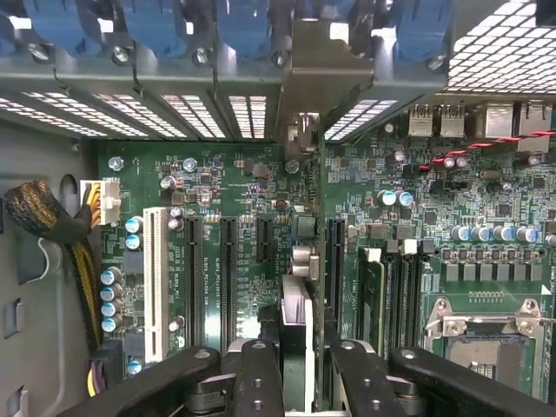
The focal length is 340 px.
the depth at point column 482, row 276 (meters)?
About 0.200 meters
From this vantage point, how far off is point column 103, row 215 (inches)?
About 6.8 inches
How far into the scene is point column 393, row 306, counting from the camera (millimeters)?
About 203 millimeters
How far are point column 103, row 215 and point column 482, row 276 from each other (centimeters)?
About 21.4 centimeters
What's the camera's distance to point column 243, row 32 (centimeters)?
About 7.8 centimeters
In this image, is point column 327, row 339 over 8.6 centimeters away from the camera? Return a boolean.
True
